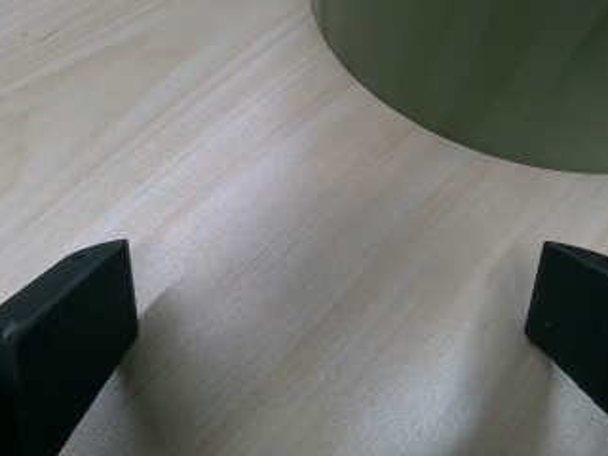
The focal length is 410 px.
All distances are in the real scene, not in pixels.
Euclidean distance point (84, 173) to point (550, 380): 13.0 cm.
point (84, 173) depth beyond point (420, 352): 2.0 cm.
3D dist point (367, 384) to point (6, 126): 12.8 cm.
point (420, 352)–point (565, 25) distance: 7.4 cm.
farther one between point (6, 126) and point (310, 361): Point (6, 126).
